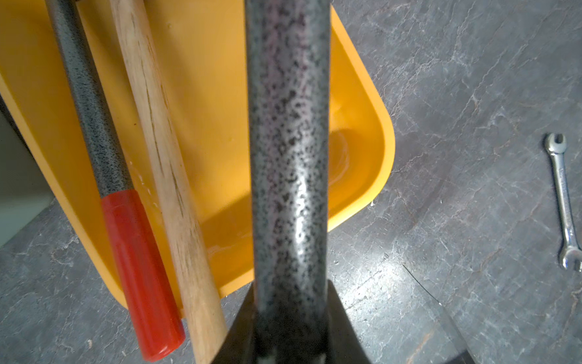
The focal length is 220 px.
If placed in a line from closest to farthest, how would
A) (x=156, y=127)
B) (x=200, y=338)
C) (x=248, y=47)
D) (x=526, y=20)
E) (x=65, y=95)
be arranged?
(x=248, y=47), (x=200, y=338), (x=156, y=127), (x=65, y=95), (x=526, y=20)

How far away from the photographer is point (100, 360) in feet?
0.822

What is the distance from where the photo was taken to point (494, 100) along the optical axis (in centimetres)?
23.3

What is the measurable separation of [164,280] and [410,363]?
0.862 feet

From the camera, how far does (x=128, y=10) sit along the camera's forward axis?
0.189 meters

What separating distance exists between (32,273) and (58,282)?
31mm

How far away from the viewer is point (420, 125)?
0.773ft

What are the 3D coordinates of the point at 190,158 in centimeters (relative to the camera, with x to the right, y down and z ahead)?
(-10.8, -2.4, 23.6)

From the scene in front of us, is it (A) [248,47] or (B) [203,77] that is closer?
(A) [248,47]

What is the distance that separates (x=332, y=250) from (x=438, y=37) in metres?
0.245

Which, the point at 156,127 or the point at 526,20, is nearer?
the point at 156,127

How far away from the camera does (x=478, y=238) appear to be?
239 millimetres

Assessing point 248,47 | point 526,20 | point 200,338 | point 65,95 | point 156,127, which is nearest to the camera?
point 248,47

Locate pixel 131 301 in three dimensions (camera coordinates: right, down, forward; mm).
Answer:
(-109, 76, 153)

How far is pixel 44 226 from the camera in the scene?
9.70 inches

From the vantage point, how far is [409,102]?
235 mm

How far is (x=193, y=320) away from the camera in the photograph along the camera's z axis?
0.153 metres

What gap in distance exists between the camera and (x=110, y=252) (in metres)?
0.179

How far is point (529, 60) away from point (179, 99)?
1.243 feet

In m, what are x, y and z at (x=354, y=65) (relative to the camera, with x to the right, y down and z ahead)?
(0.049, -0.083, 0.165)

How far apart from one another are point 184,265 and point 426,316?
25.0 centimetres

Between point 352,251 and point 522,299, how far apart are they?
0.618 ft
